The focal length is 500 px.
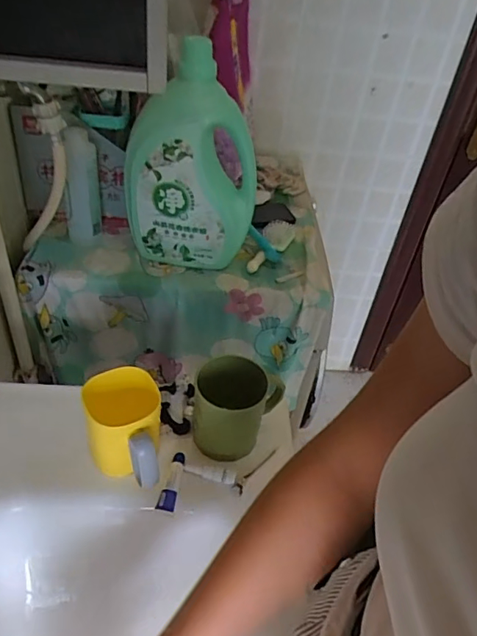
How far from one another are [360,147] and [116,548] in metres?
1.151

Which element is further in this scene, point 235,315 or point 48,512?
point 235,315

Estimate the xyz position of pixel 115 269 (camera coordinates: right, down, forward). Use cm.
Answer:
(-22.3, -8.9, 90.9)

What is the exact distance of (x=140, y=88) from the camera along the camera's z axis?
385 millimetres

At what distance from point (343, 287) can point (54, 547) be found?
4.103ft

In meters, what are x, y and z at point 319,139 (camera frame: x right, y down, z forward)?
(0.214, -0.473, 1.317)

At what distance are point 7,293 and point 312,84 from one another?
32.77 inches

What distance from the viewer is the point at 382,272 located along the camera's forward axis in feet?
5.277

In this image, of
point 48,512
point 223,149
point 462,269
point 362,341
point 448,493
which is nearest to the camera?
point 448,493

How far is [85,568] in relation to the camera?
1.836ft

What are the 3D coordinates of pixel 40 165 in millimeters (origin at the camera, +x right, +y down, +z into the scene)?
(-372, -286, 936)

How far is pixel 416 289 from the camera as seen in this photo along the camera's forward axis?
1.654m

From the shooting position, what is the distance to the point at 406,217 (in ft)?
4.855

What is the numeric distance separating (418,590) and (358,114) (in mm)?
1254

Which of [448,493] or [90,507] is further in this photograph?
[90,507]

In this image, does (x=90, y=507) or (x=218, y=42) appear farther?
(x=218, y=42)

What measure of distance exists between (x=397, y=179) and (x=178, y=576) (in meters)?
1.189

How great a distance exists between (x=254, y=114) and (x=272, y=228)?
0.319 m

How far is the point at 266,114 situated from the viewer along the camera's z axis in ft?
3.879

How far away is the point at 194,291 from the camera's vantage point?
887 millimetres

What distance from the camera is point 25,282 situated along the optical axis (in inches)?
34.39

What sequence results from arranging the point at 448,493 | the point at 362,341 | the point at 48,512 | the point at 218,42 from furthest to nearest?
1. the point at 362,341
2. the point at 218,42
3. the point at 48,512
4. the point at 448,493

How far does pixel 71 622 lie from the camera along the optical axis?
0.546m
